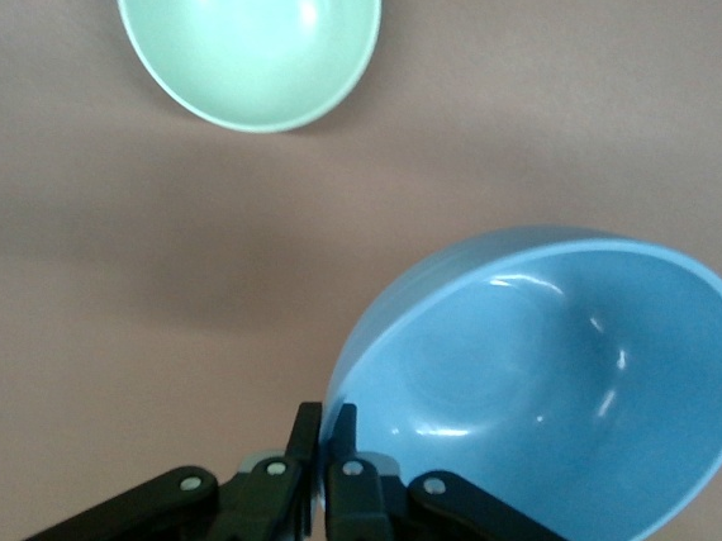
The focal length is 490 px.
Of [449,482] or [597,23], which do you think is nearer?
[449,482]

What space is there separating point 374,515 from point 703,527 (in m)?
0.579

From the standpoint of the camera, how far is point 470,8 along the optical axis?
0.320 meters

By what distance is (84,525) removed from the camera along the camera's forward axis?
3.77 inches

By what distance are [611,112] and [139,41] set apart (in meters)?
0.320

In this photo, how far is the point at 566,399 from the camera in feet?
0.652

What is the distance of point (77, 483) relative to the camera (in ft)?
1.349

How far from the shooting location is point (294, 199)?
350 millimetres

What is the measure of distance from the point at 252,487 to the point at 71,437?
1.195ft

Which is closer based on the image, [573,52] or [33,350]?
[573,52]

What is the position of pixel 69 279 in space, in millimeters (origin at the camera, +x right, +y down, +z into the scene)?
(-209, 6, 347)

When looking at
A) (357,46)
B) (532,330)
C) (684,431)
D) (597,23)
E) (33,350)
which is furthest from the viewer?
(33,350)

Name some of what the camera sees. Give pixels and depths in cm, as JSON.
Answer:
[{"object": "paler mint bowl", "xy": [250, 29], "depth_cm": 29.7}, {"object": "blue bowl", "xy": [556, 387], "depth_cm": 20.0}]

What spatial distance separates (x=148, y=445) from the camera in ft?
1.337

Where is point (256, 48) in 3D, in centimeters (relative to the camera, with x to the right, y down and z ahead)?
(-6.5, -13.8, 30.1)

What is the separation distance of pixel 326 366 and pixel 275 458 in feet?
0.930

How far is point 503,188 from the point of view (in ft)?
1.213

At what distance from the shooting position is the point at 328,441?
13.8 centimetres
